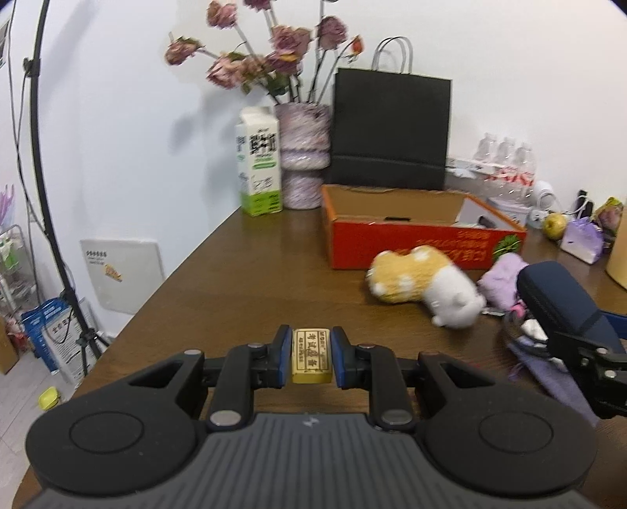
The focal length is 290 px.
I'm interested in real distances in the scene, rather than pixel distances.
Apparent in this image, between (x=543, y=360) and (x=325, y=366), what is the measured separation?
0.249 m

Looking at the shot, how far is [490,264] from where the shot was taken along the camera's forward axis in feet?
1.331

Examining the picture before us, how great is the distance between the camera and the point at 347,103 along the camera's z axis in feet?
1.795

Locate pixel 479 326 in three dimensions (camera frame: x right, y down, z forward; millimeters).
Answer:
(190, 75, 287)

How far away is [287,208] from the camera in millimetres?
665

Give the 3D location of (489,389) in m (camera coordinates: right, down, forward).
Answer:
(0.048, 0.035, 0.063)

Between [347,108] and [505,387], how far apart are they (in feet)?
1.983

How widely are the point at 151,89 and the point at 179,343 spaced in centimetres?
77.4

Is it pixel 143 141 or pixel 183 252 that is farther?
pixel 183 252

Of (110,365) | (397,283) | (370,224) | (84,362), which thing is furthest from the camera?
(84,362)

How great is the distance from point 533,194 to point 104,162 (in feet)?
4.347

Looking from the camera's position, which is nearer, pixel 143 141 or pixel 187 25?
pixel 187 25

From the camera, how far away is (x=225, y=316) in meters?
0.310

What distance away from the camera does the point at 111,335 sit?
44.21 inches

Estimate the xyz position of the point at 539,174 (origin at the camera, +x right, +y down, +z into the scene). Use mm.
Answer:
(666, -254, 635)

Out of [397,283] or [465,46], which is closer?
[397,283]

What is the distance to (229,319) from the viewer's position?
0.306 metres

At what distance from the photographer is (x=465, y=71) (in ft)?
1.824

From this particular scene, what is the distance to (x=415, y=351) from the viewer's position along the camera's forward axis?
261mm

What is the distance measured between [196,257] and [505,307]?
447 mm

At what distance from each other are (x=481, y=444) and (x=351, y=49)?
1.791ft

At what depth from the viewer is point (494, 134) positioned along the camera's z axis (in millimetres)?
600

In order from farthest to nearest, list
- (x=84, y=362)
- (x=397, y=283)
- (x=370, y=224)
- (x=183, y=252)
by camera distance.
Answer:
(x=183, y=252) → (x=84, y=362) → (x=370, y=224) → (x=397, y=283)
